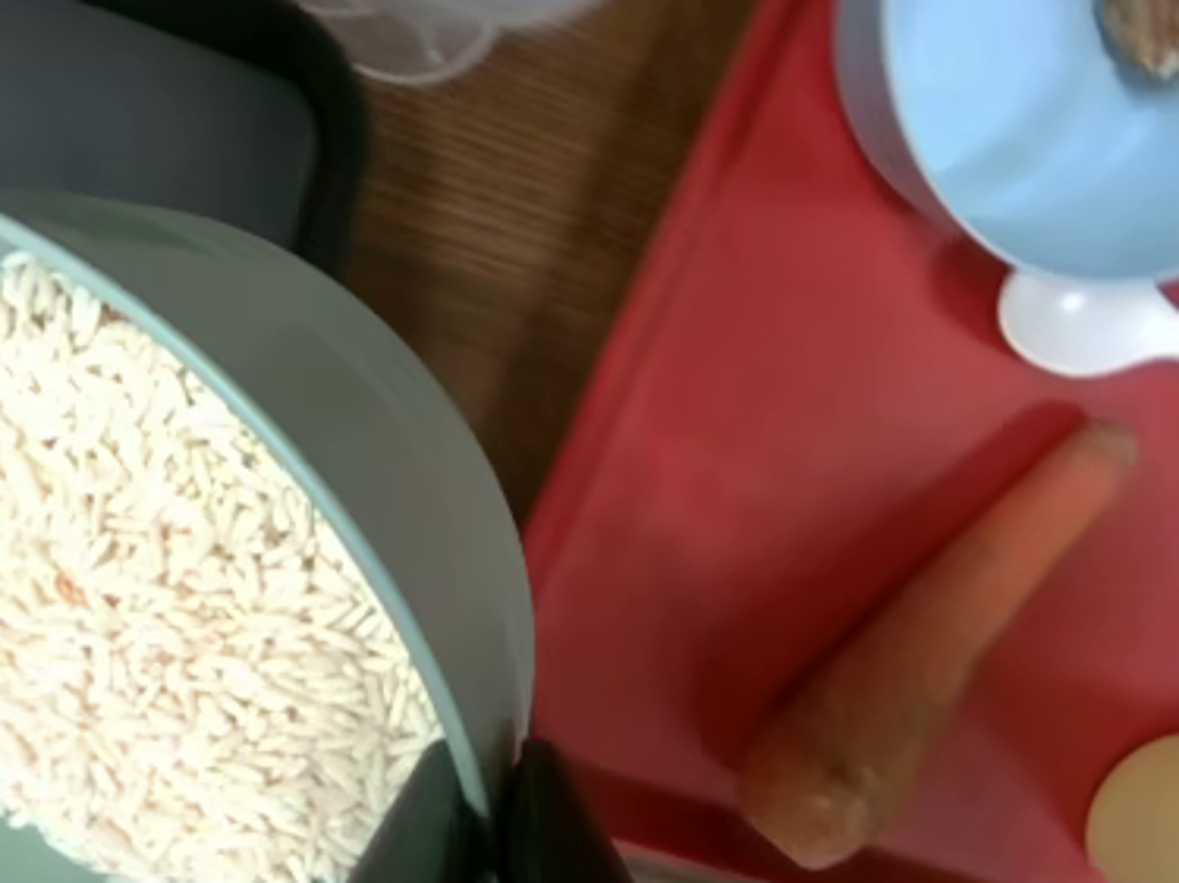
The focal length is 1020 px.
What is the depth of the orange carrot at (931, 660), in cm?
27.0
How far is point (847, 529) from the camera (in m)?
0.278
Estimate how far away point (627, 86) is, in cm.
24.1
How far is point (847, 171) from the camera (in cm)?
25.3
